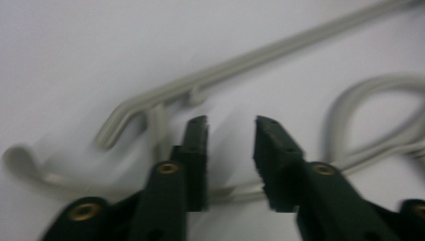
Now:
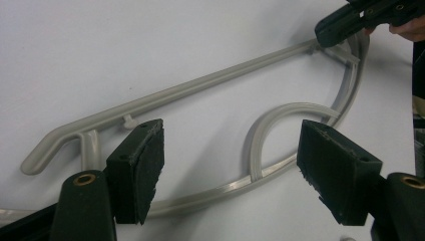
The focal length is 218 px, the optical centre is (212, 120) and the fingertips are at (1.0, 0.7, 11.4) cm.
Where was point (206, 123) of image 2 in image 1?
[279, 98]
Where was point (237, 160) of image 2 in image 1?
[316, 143]
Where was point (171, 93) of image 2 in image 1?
[238, 64]
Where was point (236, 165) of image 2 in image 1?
[315, 148]
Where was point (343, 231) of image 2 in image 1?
out of view
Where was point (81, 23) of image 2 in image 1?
out of view
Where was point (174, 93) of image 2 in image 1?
[242, 63]
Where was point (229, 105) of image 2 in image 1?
[304, 78]
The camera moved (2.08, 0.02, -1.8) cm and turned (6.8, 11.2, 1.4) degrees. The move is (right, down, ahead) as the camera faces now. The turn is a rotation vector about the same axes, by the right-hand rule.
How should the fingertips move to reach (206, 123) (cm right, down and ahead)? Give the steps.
Match in image 1: (279, 98)
Lens distortion: small
With the camera's turn undone = (279, 98) rotated by (-6.8, -11.2, -1.4) degrees = (234, 123)
Shift in x = 234 - 206 = 28 px
Pixels from centre = 234 - 212 = 22 px
Depth = (focal length · move right - pixels from centre · move ahead) / shift = (218 · 2.08 - 22 · (-1.8)) / 28 = (453.44 - (-39.6)) / 28 = 493.04 / 28 = 17.6 cm
Right of the camera = (x - centre x) · depth / focal length = (206 - 212) · 17.6 / 218 = -0.5 cm
Down from the camera = (y - centre y) · depth / focal length = (123 - 120) · 17.6 / 218 = 0.2 cm
From the fingertips = (right, down, depth) - fingertips = (-0.5, 0.2, 17.6) - (1.0, 0.7, 11.4) = (-1.5, -0.5, 6.2) cm
If I closed now, would that point be between the fingertips? no
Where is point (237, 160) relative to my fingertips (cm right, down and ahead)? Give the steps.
Match in image 1: (316, 143)
Lens distortion: small
With the camera's turn undone = (316, 143) rotated by (-6.8, -11.2, -1.4) degrees = (270, 165)
Shift in x = 270 - 237 = 33 px
Pixels from centre = 270 - 212 = 58 px
Depth = (focal length · move right - pixels from centre · move ahead) / shift = (218 · 2.08 - 58 · (-1.8)) / 33 = (453.44 - (-104.4)) / 33 = 557.84 / 33 = 16.9 cm
Right of the camera = (x - centre x) · depth / focal length = (237 - 212) · 16.9 / 218 = 1.9 cm
Down from the camera = (y - centre y) · depth / focal length = (160 - 120) · 16.9 / 218 = 3.1 cm
From the fingertips = (right, down, depth) - fingertips = (1.9, 3.1, 16.9) - (1.0, 0.7, 11.4) = (0.9, 2.4, 5.5) cm
If I closed now, would that point be between the fingertips? no
